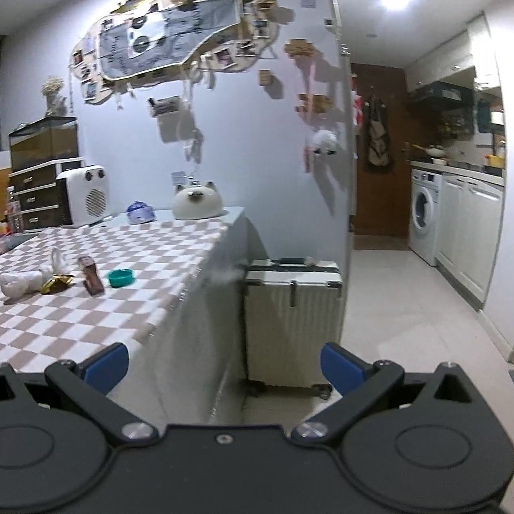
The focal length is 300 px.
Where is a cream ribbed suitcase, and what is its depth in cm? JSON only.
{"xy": [293, 301], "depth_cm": 100.3}
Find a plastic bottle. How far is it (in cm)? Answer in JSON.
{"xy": [15, 216], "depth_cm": 108.5}
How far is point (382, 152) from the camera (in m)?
2.669
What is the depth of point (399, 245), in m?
2.778
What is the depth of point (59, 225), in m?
1.098
